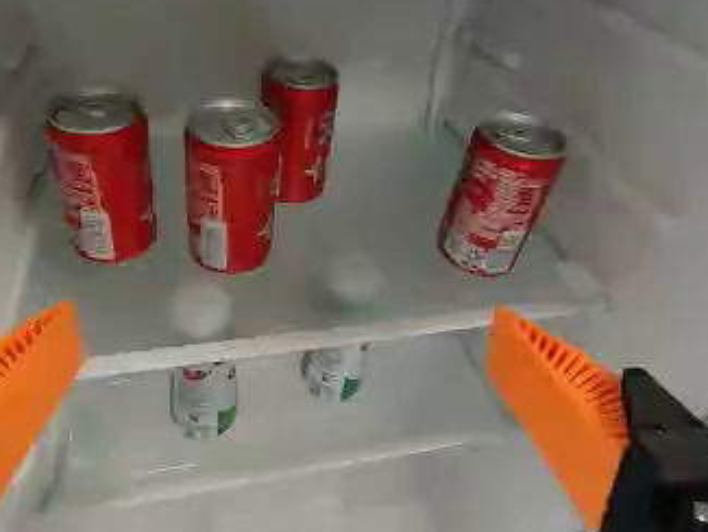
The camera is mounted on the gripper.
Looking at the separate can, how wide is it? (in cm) 5.7
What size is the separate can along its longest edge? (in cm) 11.2
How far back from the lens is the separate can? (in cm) 32.3
